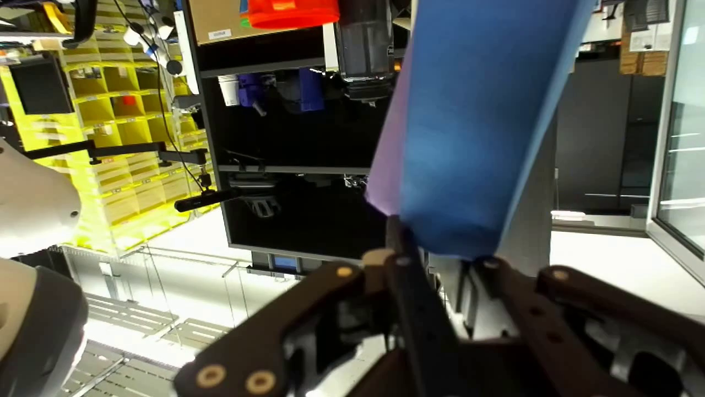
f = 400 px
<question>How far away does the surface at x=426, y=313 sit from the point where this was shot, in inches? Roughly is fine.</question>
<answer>4 inches</answer>
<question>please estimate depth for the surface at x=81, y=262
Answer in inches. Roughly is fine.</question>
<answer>225 inches</answer>
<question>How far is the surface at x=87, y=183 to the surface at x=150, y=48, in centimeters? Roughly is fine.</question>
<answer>119 centimeters</answer>
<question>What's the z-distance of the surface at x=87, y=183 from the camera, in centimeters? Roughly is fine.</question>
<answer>318 centimeters</answer>
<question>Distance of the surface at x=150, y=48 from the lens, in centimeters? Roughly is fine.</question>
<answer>288 centimeters</answer>
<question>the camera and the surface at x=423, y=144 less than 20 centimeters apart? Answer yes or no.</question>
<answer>Yes</answer>
